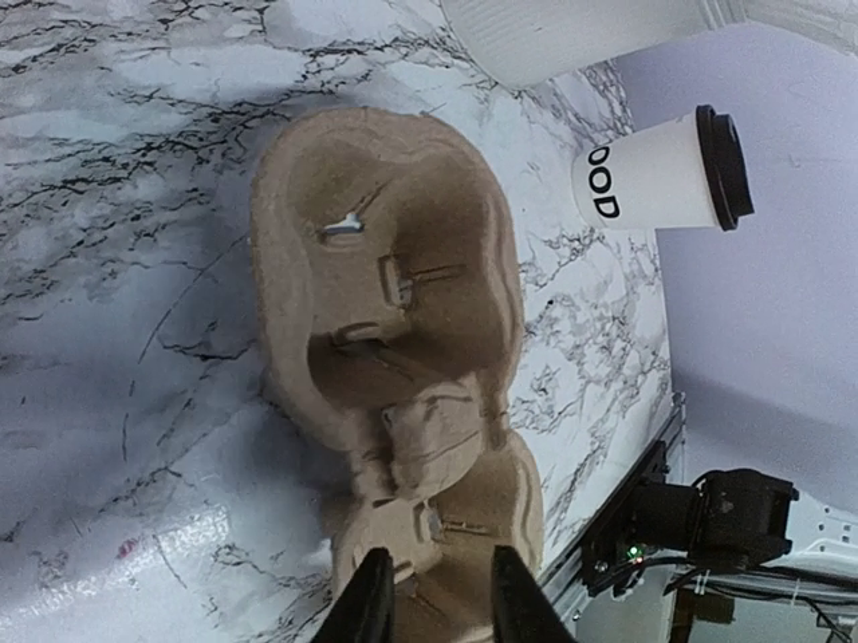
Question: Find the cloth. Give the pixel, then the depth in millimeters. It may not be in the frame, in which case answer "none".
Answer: none

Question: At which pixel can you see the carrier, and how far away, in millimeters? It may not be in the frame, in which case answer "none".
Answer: (389, 308), 180 mm

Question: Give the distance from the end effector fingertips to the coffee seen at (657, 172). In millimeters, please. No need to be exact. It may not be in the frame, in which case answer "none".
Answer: Estimated at 269 mm.

